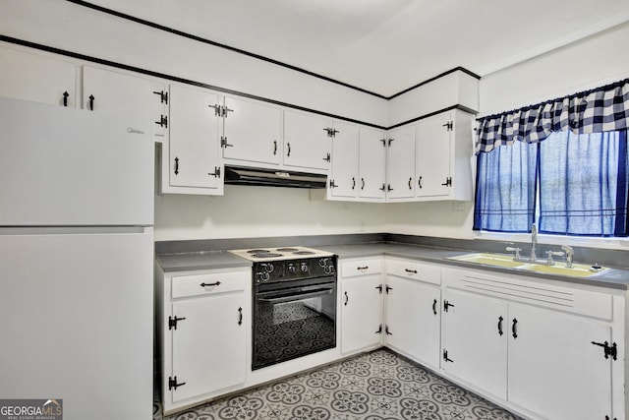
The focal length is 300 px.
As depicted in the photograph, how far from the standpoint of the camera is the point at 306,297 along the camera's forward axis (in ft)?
7.79

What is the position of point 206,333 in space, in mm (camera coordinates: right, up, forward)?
(-709, -816, 2008)

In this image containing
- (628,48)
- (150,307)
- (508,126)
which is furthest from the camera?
(508,126)

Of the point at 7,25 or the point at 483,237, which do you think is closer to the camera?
the point at 7,25

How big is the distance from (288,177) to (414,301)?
1.49m

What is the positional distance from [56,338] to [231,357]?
3.59 ft

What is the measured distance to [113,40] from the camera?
6.37 ft

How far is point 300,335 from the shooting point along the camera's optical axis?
2.39 metres

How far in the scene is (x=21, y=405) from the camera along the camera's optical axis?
117cm

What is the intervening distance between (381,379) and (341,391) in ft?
1.23

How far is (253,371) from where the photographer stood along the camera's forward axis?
218 cm

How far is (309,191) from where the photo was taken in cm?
314

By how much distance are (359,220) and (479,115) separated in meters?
1.57

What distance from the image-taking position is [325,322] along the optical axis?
98.7 inches

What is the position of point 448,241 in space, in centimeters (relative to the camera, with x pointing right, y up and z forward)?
(133, -31, 302)

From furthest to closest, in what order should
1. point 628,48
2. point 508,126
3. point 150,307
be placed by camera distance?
point 508,126 → point 628,48 → point 150,307

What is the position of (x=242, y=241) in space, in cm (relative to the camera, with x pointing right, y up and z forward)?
(-65, -28, 273)

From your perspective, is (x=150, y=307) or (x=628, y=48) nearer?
(x=150, y=307)

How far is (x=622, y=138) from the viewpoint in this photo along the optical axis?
200 cm

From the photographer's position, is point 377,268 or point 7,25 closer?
point 7,25

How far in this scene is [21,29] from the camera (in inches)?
67.1

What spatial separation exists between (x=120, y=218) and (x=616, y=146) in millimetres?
2996

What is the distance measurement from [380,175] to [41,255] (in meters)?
2.77
